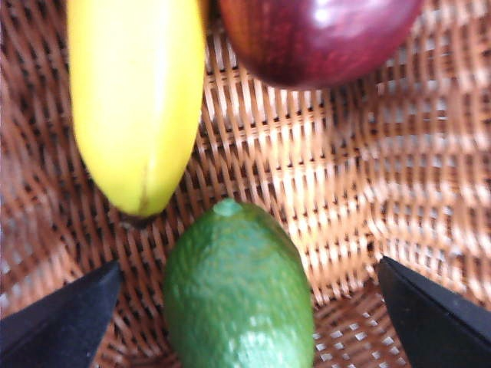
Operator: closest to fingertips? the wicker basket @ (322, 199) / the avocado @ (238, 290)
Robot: avocado
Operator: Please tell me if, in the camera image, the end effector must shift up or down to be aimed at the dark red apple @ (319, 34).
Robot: up
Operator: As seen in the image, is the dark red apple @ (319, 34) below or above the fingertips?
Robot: above
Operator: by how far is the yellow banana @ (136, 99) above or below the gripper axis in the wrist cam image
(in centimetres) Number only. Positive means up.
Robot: +5.8
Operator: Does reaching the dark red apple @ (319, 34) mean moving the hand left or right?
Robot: right
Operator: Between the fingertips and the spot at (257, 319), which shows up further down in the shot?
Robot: the spot at (257, 319)
